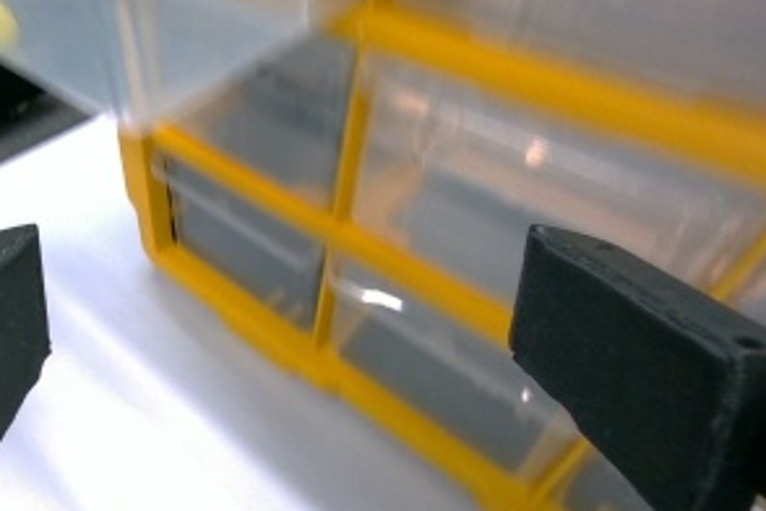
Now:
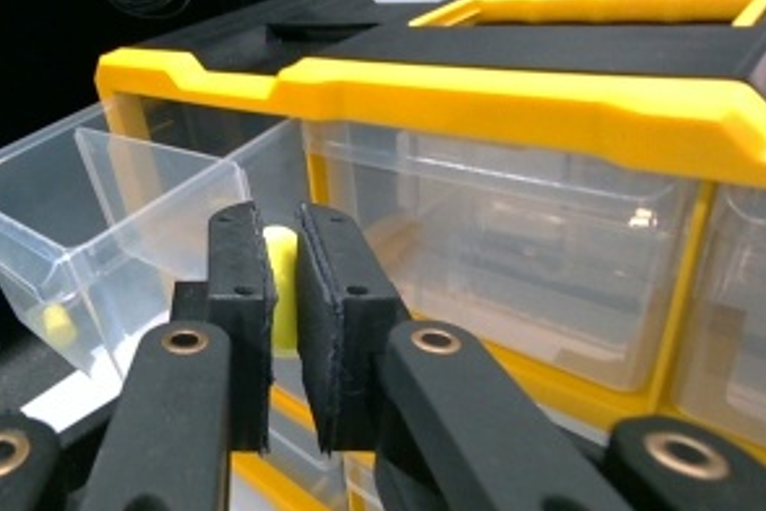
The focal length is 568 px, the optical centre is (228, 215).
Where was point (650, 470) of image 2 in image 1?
on the gripper
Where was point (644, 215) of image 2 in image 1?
out of view
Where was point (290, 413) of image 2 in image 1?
[268, 200]
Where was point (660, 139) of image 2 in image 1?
out of view
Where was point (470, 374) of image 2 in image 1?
on the gripper
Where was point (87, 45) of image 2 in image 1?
out of view
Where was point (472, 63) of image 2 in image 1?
out of view
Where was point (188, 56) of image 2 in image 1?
out of view
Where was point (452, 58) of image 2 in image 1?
out of view
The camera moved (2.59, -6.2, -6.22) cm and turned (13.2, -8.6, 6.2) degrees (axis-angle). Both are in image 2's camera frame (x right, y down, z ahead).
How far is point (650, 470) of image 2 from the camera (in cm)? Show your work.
Same point in image 1: it moves with the camera, so can't triangulate
Depth by eye ≈ 5.3 cm
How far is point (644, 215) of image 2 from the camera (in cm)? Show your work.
Same point in image 1: out of view, so can't triangulate
Depth by eye ≈ 14.1 cm
